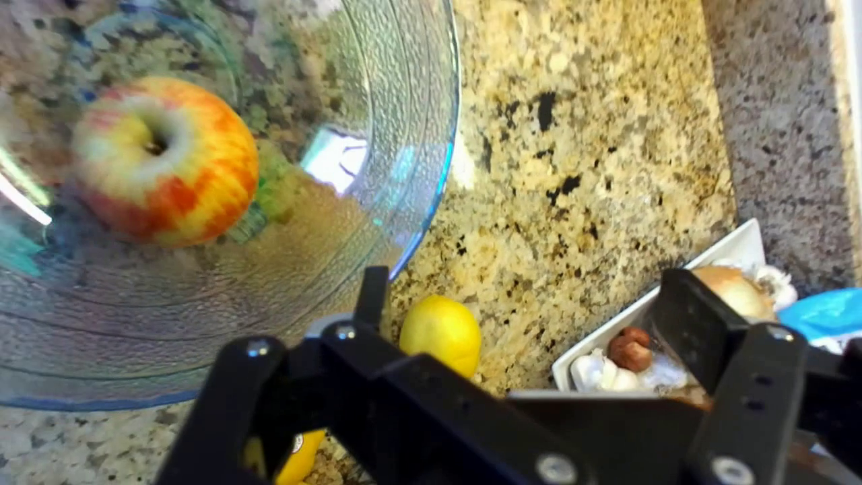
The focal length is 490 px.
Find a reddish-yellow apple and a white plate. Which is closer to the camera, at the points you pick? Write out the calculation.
Reddish-yellow apple: at (165, 162), depth ~ 22.2 cm
White plate: at (747, 245), depth ~ 50.0 cm
Comparison: 22.2 < 50.0
Answer: reddish-yellow apple
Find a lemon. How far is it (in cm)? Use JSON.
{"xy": [441, 333], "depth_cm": 33.3}
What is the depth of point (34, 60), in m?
0.26
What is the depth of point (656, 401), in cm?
9.6
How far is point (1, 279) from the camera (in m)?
0.23
